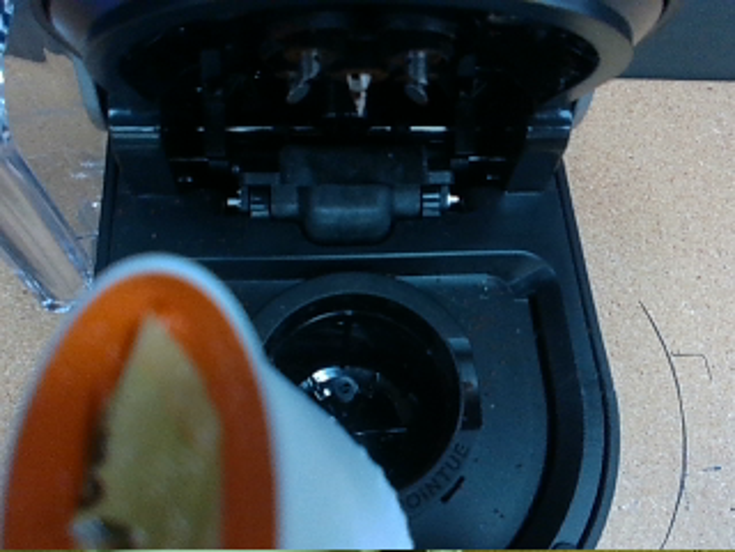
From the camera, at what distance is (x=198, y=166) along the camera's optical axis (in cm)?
18.2

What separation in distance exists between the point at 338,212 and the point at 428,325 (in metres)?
0.04

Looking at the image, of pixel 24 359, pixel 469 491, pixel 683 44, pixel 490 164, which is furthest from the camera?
pixel 683 44

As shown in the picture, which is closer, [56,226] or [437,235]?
[437,235]

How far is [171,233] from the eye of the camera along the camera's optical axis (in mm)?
171

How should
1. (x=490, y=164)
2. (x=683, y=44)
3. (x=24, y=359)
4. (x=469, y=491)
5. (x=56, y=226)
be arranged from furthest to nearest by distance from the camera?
(x=683, y=44)
(x=24, y=359)
(x=56, y=226)
(x=490, y=164)
(x=469, y=491)

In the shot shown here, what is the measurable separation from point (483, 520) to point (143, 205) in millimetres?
109

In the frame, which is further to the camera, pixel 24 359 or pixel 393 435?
pixel 24 359

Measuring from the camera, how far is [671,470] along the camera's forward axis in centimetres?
43.2

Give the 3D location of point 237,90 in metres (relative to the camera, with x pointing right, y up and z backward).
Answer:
(-0.035, 0.046, -0.177)

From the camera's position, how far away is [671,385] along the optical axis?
455mm

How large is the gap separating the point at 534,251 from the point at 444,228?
0.02 meters

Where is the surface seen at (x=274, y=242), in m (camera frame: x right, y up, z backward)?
(-0.026, 0.008, -0.172)

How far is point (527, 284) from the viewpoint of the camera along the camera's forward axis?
0.18m

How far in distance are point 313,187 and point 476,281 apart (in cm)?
4.9

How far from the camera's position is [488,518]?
15.9 cm

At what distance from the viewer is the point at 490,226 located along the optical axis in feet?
0.59

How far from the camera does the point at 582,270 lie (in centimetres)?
17.7

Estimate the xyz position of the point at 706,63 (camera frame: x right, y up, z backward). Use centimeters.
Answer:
(25.2, 16.3, -54.6)

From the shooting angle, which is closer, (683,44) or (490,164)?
(490,164)

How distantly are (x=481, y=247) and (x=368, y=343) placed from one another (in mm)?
41

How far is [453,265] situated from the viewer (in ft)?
0.59

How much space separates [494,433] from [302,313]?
0.05m
